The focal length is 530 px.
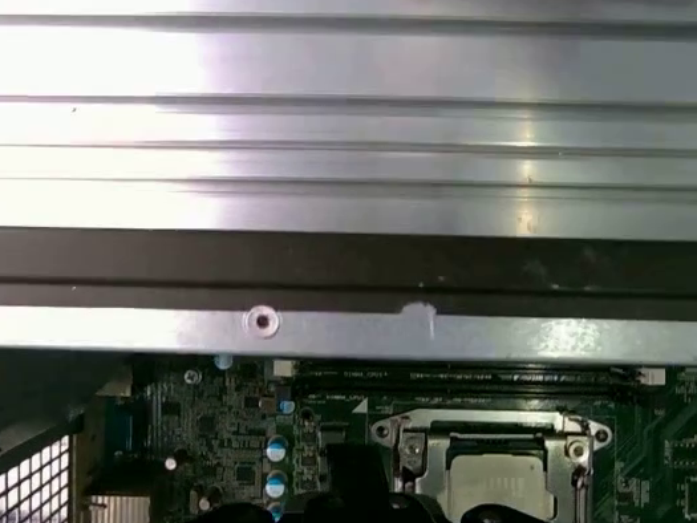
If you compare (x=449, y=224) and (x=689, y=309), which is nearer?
(x=689, y=309)

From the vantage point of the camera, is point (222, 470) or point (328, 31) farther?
point (328, 31)

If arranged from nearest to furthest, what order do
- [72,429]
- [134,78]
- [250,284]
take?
[250,284] < [72,429] < [134,78]

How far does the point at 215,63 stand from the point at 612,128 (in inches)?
7.71

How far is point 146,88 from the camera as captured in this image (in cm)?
24.8

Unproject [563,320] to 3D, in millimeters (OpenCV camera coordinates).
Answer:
(32, 9, 79)

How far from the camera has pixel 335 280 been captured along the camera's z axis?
7.7cm

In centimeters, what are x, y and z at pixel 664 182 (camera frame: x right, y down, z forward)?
(15.5, -3.9, 26.5)

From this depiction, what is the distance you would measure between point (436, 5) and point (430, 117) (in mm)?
54

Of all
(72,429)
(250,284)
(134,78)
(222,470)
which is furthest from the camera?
(134,78)

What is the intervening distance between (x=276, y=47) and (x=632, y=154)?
182 millimetres

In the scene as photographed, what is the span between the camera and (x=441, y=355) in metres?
0.08

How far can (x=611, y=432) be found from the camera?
0.23 m

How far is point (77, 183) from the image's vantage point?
0.25m

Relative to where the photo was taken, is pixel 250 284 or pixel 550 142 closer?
pixel 250 284

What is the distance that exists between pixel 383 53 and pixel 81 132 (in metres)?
0.15

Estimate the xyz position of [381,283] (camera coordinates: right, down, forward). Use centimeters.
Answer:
(0.5, 0.3, 7.7)

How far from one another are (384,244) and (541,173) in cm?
20.8

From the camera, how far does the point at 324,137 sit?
10.04 inches

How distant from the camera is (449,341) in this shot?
7.9 centimetres

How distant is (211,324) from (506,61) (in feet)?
0.76

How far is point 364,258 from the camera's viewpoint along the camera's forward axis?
7.7 centimetres

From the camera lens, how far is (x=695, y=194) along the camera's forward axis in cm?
26.5
